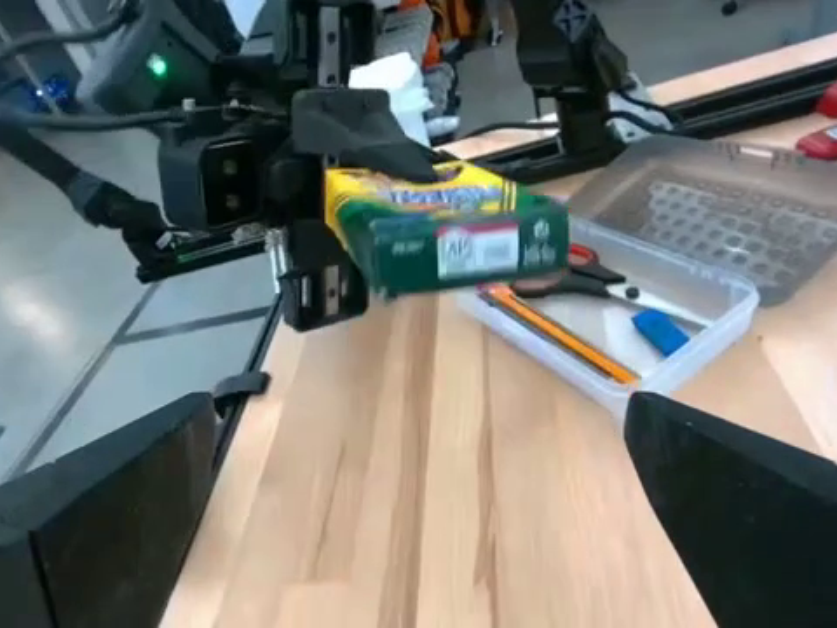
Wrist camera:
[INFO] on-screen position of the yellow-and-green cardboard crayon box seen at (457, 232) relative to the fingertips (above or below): above
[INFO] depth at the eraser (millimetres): 410
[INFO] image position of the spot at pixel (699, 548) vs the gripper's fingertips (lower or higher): lower
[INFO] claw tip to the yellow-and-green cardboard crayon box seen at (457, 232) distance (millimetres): 94
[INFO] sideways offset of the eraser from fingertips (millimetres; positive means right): 201
